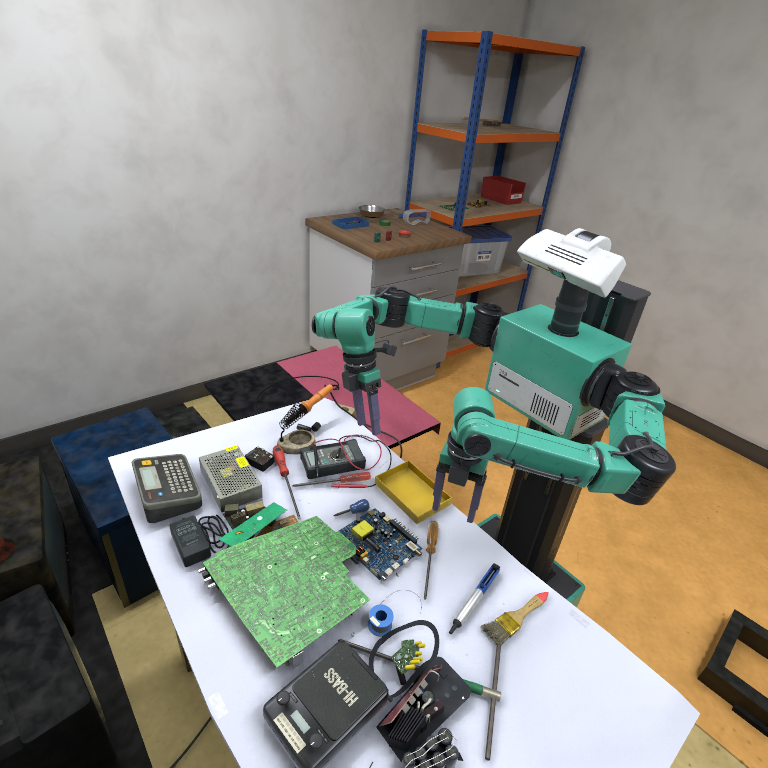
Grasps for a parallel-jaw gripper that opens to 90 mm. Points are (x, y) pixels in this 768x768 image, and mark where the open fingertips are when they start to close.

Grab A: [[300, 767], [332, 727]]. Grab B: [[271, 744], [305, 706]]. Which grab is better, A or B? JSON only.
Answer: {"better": "A", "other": "misses"}

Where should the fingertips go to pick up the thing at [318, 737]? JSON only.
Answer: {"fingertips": [[302, 746], [329, 744]]}

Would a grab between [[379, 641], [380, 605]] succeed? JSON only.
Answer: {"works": true}

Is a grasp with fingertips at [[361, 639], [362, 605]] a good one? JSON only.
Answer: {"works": false, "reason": "slips"}

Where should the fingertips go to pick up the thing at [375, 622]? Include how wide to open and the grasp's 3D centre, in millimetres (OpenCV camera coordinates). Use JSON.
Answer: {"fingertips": [[363, 620], [397, 625]], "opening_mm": 63, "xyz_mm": [-7, 445, 943]}

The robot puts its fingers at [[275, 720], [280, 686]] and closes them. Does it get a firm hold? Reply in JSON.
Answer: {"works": true}

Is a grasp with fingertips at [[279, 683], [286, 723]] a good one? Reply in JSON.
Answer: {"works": true}

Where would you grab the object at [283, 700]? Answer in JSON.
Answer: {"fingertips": [[269, 705], [296, 700]]}

